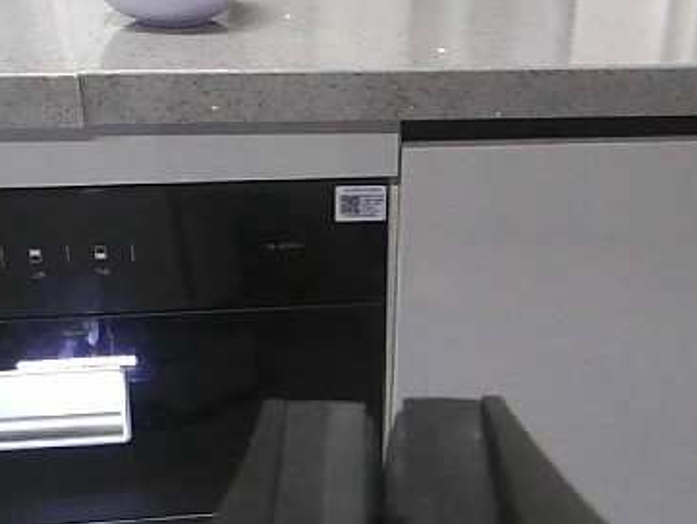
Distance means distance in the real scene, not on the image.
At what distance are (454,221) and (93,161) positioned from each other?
27.5 centimetres

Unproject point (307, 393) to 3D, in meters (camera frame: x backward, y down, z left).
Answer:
(-0.807, 0.110, 0.033)

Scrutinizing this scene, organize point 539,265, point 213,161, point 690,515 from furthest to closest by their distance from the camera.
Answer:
point 690,515 > point 539,265 > point 213,161

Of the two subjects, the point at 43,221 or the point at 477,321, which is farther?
the point at 477,321

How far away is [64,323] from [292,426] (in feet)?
2.26

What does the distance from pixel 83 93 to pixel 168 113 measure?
58 millimetres

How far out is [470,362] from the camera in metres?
0.81

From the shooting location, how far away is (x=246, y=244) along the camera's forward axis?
74.3cm

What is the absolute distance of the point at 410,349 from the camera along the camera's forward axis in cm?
79.4

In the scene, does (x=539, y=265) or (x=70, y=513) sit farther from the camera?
(x=70, y=513)

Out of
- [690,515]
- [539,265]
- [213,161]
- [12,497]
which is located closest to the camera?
[213,161]

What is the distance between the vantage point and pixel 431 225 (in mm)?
745

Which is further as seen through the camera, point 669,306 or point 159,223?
point 669,306

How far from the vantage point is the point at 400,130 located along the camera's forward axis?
709 millimetres

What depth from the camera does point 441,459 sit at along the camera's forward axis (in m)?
0.10

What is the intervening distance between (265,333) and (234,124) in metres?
0.18

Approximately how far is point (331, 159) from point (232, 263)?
0.12 meters

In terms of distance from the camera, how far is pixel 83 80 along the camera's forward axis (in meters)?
0.66

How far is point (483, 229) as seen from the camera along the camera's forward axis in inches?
29.55

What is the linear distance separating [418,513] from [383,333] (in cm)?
70.0

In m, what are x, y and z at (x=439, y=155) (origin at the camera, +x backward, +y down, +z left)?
(-0.719, -0.081, -0.069)

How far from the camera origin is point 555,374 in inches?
32.45

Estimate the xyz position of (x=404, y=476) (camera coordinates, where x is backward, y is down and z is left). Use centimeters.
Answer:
(-9.7, 2.2, -0.6)
